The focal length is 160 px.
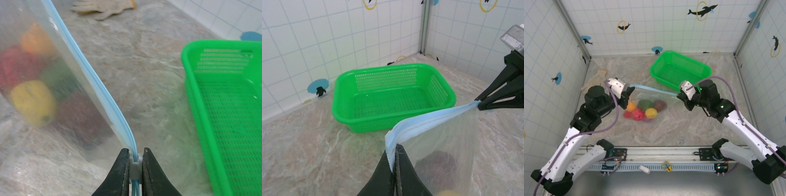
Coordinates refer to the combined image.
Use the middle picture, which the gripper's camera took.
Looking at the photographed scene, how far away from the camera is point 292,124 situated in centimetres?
54.2

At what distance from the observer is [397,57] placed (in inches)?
35.29

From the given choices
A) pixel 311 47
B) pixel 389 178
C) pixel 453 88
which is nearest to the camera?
pixel 389 178

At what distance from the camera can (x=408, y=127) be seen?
121 mm

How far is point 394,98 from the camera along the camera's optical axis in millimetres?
633

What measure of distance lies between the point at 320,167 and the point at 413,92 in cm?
42.3

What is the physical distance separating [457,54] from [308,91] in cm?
73.9

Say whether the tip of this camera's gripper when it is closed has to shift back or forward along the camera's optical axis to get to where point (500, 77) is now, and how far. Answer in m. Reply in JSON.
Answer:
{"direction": "forward", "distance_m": 0.157}

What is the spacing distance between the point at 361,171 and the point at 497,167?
360 millimetres

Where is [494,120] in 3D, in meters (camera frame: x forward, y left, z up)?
(0.545, -0.350, -0.074)

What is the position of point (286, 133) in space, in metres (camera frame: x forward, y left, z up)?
(0.514, 0.344, -0.112)

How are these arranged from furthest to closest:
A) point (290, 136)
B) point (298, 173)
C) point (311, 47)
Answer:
point (311, 47), point (290, 136), point (298, 173)

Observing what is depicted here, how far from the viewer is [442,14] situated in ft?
2.658

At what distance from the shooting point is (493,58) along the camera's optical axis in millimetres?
720

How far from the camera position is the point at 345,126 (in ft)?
1.749

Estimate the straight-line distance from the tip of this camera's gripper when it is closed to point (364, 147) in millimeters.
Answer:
400

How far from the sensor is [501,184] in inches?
15.33

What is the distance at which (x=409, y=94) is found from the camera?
2.123ft

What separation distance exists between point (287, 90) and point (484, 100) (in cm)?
62.7

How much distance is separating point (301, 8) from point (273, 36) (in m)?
0.123

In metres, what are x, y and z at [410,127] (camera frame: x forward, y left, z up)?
(0.123, -0.014, -0.022)

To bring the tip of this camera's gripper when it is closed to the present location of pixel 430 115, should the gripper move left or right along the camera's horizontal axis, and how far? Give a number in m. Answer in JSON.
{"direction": "right", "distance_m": 0.034}

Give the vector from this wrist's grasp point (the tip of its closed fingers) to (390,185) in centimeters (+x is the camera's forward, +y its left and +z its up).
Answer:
(-3.9, 0.2, 0.2)

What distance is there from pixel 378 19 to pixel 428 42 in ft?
1.234

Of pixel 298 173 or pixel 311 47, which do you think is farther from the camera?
pixel 311 47

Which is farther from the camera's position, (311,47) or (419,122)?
(311,47)

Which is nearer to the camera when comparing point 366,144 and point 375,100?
point 366,144
